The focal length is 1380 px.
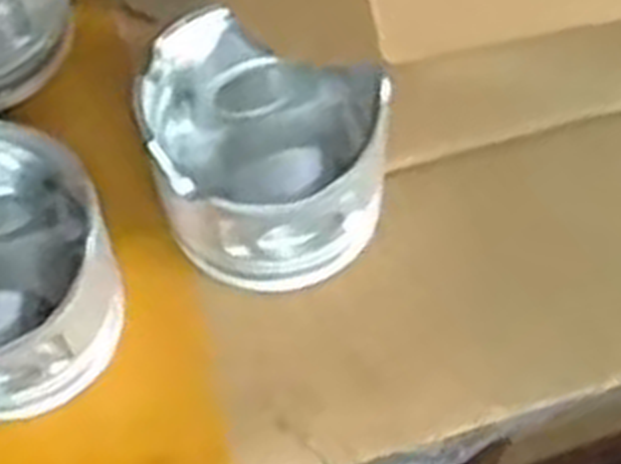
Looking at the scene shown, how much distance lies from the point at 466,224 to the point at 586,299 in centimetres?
5.9

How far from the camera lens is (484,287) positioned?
22.16 inches

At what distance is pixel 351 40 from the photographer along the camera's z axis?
1.652ft

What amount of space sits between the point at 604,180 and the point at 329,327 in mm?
133

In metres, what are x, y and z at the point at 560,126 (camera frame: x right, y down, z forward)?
(0.107, -0.045, 0.589)

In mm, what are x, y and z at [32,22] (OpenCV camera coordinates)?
(-110, -83, 555)

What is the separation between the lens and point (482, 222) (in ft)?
1.885

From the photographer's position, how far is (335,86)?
553 millimetres

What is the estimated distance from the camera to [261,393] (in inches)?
21.41

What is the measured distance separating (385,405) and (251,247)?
3.24 inches

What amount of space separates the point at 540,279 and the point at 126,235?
6.73 inches

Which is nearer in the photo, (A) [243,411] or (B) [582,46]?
(A) [243,411]

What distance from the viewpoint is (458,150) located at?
1.920 ft

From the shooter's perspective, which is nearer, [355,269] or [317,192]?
[317,192]

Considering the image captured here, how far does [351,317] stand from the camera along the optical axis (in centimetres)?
55.9

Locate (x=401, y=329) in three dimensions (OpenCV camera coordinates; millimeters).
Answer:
(37, 39, 556)

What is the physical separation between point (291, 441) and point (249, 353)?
0.125ft

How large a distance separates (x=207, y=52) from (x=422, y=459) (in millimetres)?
327

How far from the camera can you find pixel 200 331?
0.552m

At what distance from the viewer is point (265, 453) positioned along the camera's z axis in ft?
1.785
